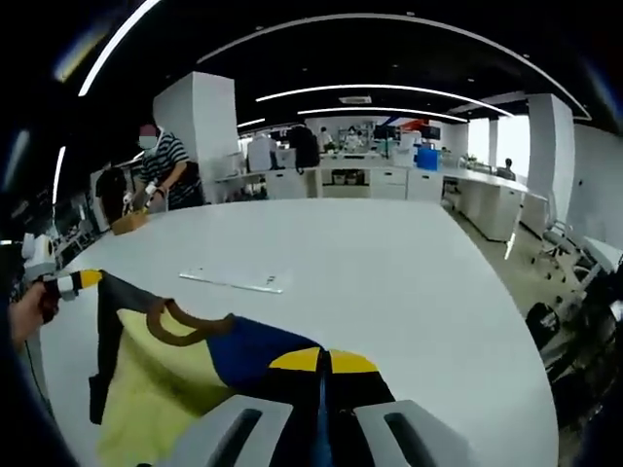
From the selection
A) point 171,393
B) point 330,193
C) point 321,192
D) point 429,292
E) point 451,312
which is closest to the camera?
point 171,393

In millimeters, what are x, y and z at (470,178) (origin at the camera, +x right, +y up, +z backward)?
(1680, 821, -1734)

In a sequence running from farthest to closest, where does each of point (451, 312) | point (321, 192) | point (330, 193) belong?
point (330, 193), point (321, 192), point (451, 312)

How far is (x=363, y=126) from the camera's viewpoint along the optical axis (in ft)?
16.347

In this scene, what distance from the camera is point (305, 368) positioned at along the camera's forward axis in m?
0.083

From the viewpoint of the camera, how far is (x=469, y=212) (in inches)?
96.70

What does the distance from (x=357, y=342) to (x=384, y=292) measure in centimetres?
11.6

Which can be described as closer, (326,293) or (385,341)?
(385,341)

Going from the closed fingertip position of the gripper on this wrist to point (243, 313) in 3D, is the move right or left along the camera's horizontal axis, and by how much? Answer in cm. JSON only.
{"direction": "left", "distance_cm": 13.6}

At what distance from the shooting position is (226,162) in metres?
2.169

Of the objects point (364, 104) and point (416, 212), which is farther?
point (364, 104)

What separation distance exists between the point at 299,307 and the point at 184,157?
1399 millimetres

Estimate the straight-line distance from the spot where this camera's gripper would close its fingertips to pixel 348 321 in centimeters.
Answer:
17.2

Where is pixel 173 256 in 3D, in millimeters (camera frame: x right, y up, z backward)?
(-445, -12, -517)

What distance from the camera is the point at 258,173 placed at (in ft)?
7.028

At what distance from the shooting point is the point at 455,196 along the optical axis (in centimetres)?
292.2

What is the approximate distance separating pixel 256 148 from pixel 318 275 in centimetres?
215.7

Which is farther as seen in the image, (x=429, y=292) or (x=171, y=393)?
(x=429, y=292)

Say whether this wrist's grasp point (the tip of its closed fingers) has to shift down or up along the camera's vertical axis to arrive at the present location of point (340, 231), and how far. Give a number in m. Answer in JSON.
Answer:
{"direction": "up", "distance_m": 0.115}

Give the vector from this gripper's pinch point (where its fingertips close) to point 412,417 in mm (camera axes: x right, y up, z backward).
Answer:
(19, 1, 82)

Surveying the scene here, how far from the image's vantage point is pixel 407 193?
189.5cm

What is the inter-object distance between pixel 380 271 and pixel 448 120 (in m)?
6.778

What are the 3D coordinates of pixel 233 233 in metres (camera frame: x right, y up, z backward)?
(-0.279, 0.062, -0.625)

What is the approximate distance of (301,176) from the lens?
6.919 ft

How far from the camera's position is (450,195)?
310.4 cm

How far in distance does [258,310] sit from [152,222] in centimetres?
113.7

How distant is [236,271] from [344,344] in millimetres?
287
